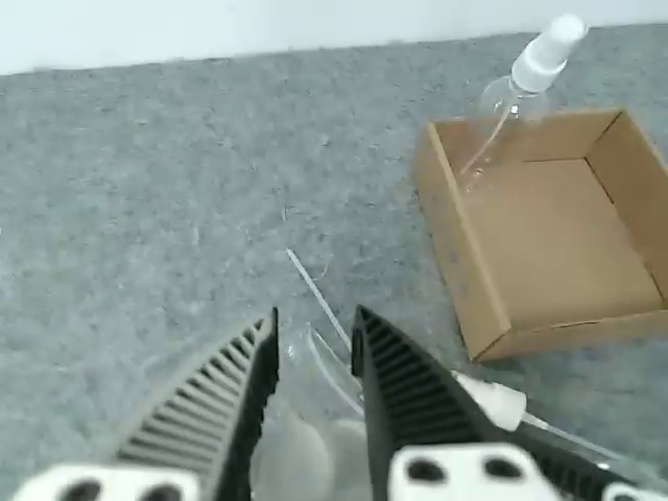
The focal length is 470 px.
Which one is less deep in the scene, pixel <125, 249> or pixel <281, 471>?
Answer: pixel <281, 471>
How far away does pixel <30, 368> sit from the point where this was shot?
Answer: approximately 25.4 cm
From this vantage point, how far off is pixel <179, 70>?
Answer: approximately 40.6 cm
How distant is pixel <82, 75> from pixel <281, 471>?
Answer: approximately 35.2 cm
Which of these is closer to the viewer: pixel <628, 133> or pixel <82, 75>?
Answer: pixel <628, 133>
